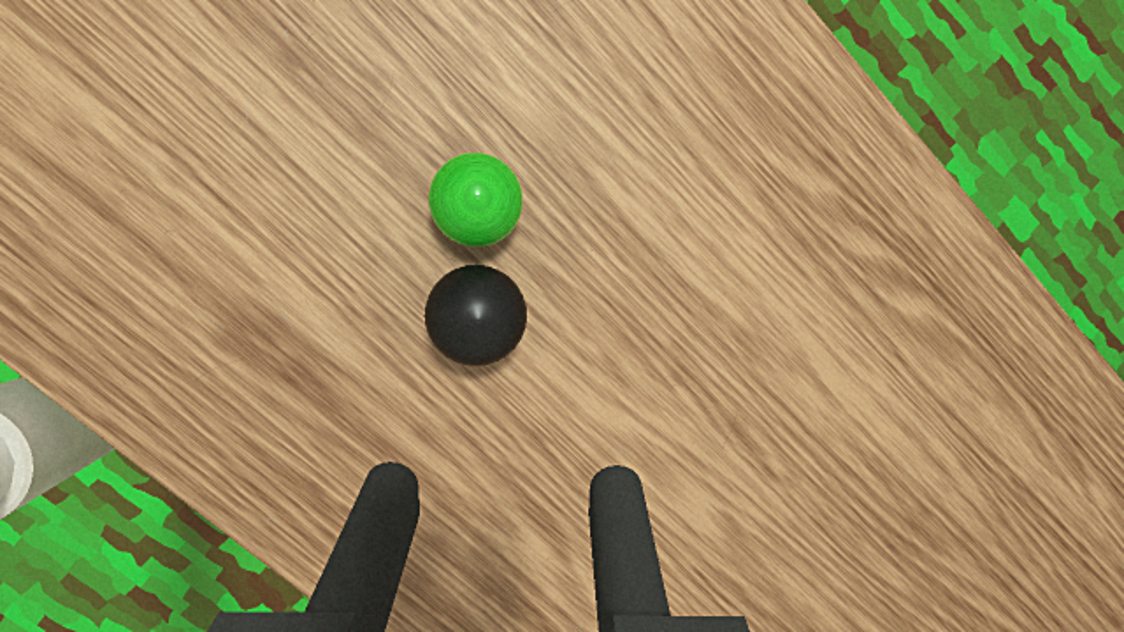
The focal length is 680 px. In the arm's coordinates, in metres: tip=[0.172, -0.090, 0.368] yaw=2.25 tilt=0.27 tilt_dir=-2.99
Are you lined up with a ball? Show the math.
Ball: at (475, 315)
Spot straight below the gripper: (470, 339)
Gap right in the picture ≈ 0.002 m
Gap up in the picture ≈ 0.017 m
Picture right, in the arm's axes = (cos(yaw), sin(yaw)) = (cos(2.25), sin(2.25)) = (-0.628, 0.778)
Picture up, in the arm's axes = (-sin(yaw), cos(yaw)) = (-0.778, -0.628)
Move = gap right * picture right + gap up * picture up = 0.002 * (-0.628, 0.778) + 0.017 * (-0.778, -0.628) = (-0.014, -0.009) m
Target = tip + move = (0.172, -0.090) + (-0.014, -0.009) = (0.158, -0.099) m
Distance to move = sqrt((-0.014)^2 + (-0.009)^2) = 0.017 m
Lined up (within 0.02 m)? 0.017 < 0.02, so yes
